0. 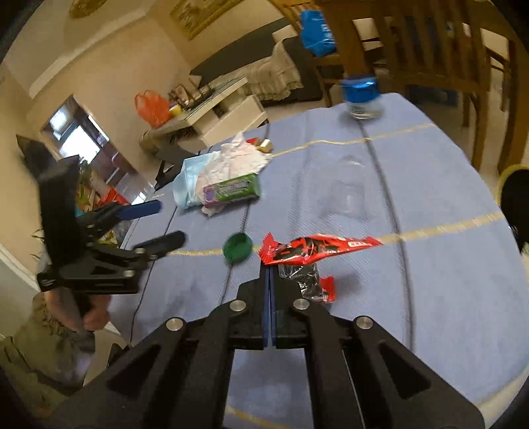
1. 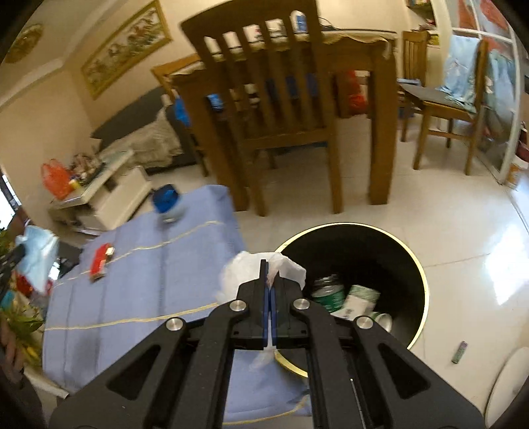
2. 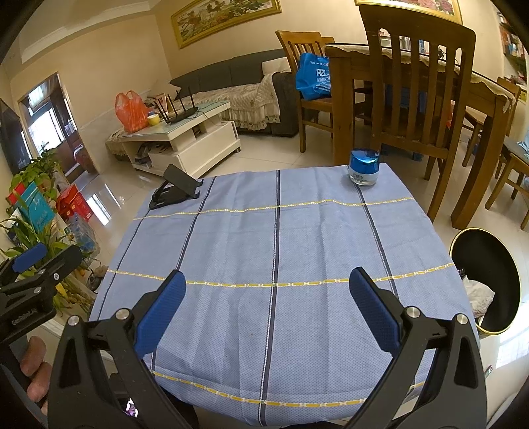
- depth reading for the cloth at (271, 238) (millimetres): 323
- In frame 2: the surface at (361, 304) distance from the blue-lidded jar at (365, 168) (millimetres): 330
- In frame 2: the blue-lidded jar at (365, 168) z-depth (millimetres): 355
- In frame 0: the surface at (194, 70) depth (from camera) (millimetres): 2629
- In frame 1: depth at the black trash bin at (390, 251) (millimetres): 277
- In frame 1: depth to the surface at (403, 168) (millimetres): 1006
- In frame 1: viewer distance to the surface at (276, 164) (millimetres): 1343
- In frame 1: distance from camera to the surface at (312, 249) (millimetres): 335
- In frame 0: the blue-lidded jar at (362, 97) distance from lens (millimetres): 239
